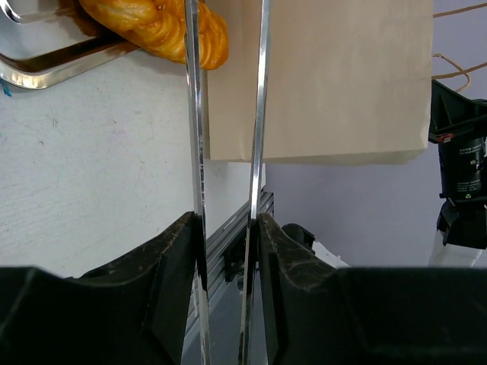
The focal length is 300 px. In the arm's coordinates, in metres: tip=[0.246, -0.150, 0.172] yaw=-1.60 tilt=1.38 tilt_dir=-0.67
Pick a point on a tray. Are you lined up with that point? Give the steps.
Tray: pixel (51, 42)
Where the gripper would land, going straight down: (6, 211)
Gap right in the picture ~ 0.025 m
Gap up in the picture ~ 0.128 m
Picture right, in the arm's axes = (cos(yaw), sin(yaw)) = (cos(-1.60), sin(-1.60)) = (-0.029, -1.000)
Picture up, in the arm's axes = (-sin(yaw), cos(yaw)) = (1.000, -0.029)
Move = gap right * picture right + gap up * picture up = 0.025 * (-0.029, -1.000) + 0.128 * (1.000, -0.029) = (0.127, -0.029) m
New position = tip + move = (0.246, -0.150) + (0.127, -0.029) = (0.373, -0.179) m
Length of the move = sqrt(0.127**2 + (-0.029)**2) = 0.130 m
Lined up (within 0.02 m)? 0.130 >= 0.02, so no
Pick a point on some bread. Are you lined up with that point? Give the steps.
Bread: pixel (153, 24)
Where the gripper would land, going straight down: (6, 211)
Gap right in the picture ~ 0.090 m
Gap up in the picture ~ 0.168 m
Picture right, in the arm's axes = (cos(yaw), sin(yaw)) = (cos(-1.60), sin(-1.60)) = (-0.029, -1.000)
Picture up, in the arm's axes = (-sin(yaw), cos(yaw)) = (1.000, -0.029)
Move = gap right * picture right + gap up * picture up = 0.090 * (-0.029, -1.000) + 0.168 * (1.000, -0.029) = (0.165, -0.095) m
New position = tip + move = (0.246, -0.150) + (0.165, -0.095) = (0.411, -0.245) m
Length of the move = sqrt(0.165**2 + (-0.095)**2) = 0.190 m
Lined up (within 0.02 m)? 0.190 >= 0.02, so no
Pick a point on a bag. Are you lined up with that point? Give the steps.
Bag: pixel (348, 93)
Where the gripper would land, going straight down: (6, 211)
Gap right in the picture ~ 0.285 m
Gap up in the picture ~ 0.147 m
Picture right, in the arm's axes = (cos(yaw), sin(yaw)) = (cos(-1.60), sin(-1.60)) = (-0.029, -1.000)
Picture up, in the arm's axes = (-sin(yaw), cos(yaw)) = (1.000, -0.029)
Move = gap right * picture right + gap up * picture up = 0.285 * (-0.029, -1.000) + 0.147 * (1.000, -0.029) = (0.139, -0.289) m
New position = tip + move = (0.246, -0.150) + (0.139, -0.289) = (0.385, -0.439) m
Length of the move = sqrt(0.139**2 + (-0.289)**2) = 0.321 m
Lined up (within 0.02 m)? 0.321 >= 0.02, so no
